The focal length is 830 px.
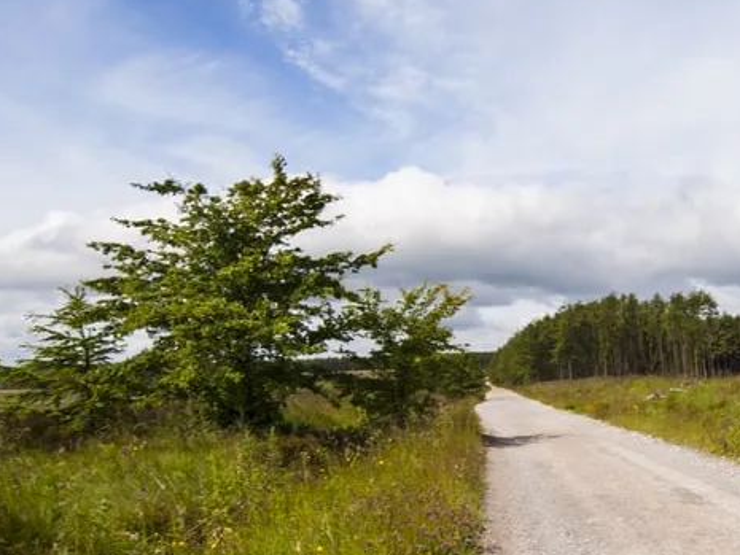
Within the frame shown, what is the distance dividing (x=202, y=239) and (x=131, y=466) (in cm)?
551

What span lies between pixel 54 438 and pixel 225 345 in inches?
152

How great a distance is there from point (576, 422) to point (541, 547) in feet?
74.6

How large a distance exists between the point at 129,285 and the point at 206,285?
6.83 ft

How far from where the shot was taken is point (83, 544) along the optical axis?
706 centimetres

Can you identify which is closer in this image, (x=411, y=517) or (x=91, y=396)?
(x=411, y=517)

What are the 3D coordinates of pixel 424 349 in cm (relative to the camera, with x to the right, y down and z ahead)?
(141, 170, 1917)

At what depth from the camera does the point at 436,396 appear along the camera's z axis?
22.4m

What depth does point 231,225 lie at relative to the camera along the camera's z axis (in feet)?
50.3

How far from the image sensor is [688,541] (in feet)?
20.1

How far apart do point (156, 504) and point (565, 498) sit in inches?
173

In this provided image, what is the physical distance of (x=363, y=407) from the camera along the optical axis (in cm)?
1848

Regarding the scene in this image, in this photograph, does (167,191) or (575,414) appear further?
(575,414)

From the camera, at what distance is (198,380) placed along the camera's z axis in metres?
14.0

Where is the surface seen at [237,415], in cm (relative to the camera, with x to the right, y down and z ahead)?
(-196, 236, 1468)

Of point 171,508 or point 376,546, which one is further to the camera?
point 171,508

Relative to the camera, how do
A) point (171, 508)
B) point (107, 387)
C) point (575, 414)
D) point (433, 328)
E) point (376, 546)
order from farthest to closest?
point (575, 414), point (433, 328), point (107, 387), point (171, 508), point (376, 546)

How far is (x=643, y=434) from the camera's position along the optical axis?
19.2 m

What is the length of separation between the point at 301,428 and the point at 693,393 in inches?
533

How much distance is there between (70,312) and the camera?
1635 cm

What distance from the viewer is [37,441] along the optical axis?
15.4m

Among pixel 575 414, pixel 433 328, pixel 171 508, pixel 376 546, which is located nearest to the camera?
pixel 376 546

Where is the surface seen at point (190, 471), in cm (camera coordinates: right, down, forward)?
(-195, 234, 1056)
